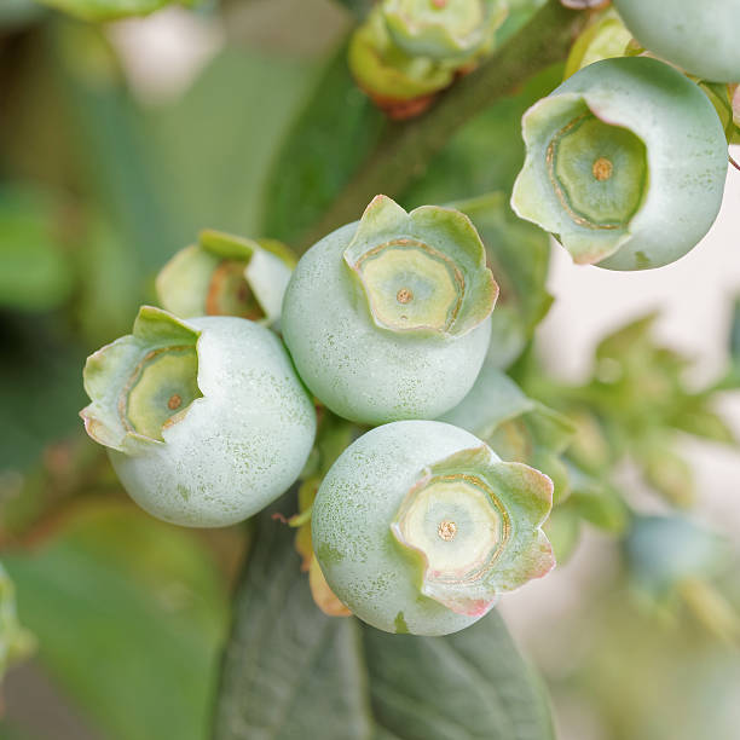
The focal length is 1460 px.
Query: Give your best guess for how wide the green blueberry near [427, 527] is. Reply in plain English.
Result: I'd put it at 12 mm.
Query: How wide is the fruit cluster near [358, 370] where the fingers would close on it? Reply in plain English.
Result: I'd say 27 mm.
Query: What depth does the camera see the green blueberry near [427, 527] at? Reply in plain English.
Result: Approximately 83 mm.
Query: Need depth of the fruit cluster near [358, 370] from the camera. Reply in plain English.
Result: Roughly 84 mm from the viewpoint.
